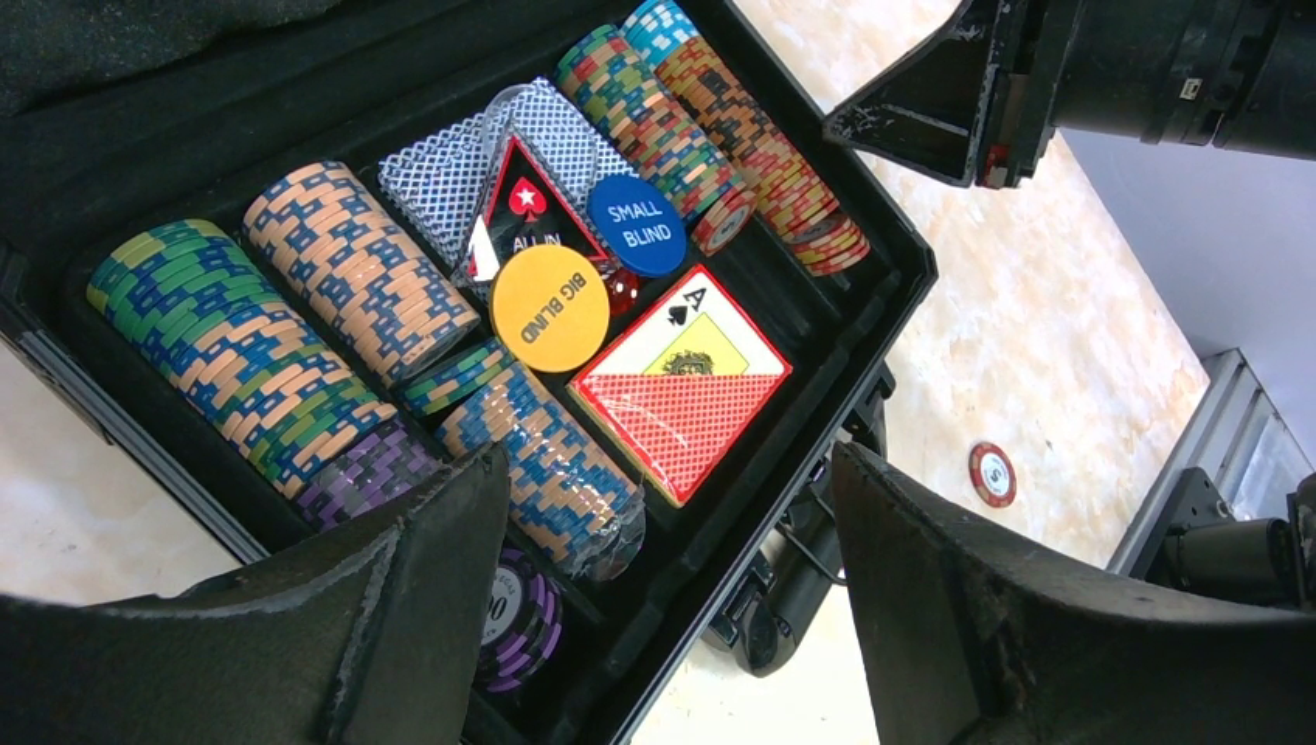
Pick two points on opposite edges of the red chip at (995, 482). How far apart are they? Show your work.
Real size ≈ 3.9 cm
Endpoints: (982, 442), (1003, 506)
Size in the image = √((1003 - 982)² + (506 - 442)²) = 67 px
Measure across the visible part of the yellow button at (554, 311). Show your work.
Real size ≈ 4.6 cm
Endpoints: (510, 261), (592, 354)
Size in the image = √((592 - 510)² + (354 - 261)²) = 124 px
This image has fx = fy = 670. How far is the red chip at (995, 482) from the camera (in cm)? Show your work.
Depth = focal length · real size / size in the image = 670 · 3.9 / 67 = 39.0 cm
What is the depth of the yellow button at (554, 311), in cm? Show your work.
Depth = focal length · real size / size in the image = 670 · 4.6 / 124 = 24.9 cm
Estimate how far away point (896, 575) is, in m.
0.106
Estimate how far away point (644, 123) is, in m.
0.294
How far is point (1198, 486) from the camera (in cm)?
51.0
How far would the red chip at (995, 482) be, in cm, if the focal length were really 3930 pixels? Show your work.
Depth = focal length · real size / size in the image = 3930 · 3.9 / 67 = 228.8 cm
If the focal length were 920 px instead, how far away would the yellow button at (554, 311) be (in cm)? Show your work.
Depth = focal length · real size / size in the image = 920 · 4.6 / 124 = 34.1 cm
